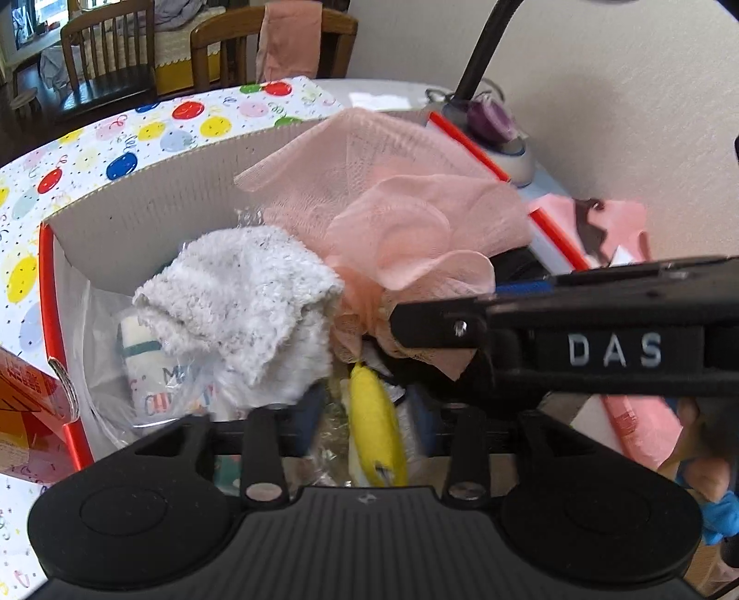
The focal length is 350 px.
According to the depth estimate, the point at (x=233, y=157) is 17.8 cm from the camera.
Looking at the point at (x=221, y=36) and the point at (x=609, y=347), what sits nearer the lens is the point at (x=609, y=347).
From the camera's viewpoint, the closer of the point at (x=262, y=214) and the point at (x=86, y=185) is the point at (x=262, y=214).
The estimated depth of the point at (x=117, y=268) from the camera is 17.5 cm.
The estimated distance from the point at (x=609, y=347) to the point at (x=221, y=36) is 91.1 cm.
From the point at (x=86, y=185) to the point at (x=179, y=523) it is 37.7 cm.
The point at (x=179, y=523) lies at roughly 4.5 cm from the camera.
